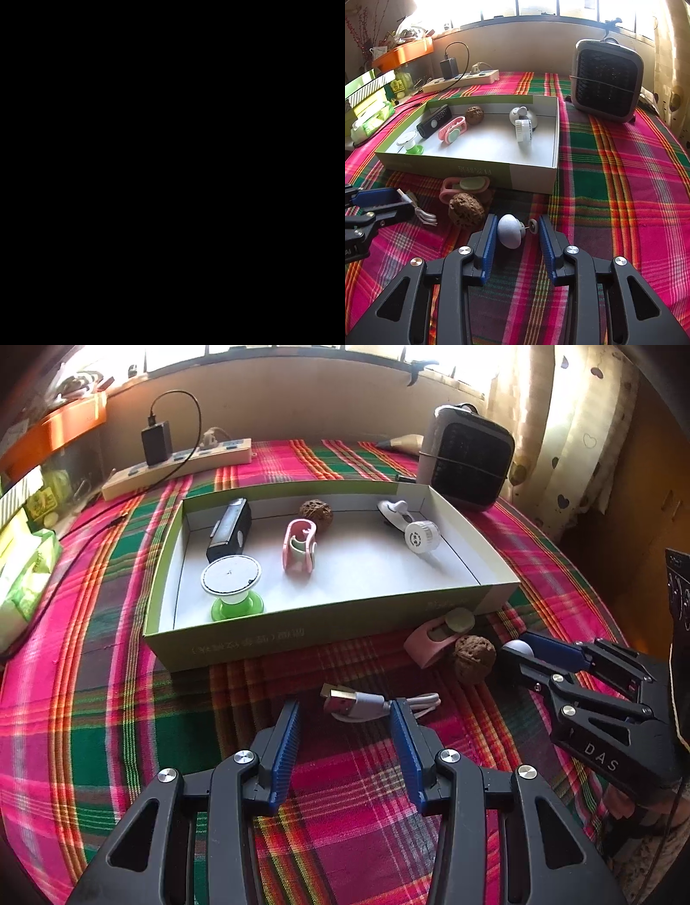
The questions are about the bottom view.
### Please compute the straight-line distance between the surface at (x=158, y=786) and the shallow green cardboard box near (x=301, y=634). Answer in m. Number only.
0.096

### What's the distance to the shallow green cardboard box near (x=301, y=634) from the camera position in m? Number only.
0.133

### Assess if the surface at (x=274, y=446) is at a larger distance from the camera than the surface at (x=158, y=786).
Yes

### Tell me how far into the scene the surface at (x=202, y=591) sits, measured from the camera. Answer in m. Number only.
0.158

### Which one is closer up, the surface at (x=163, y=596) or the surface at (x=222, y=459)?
surface at (x=163, y=596)

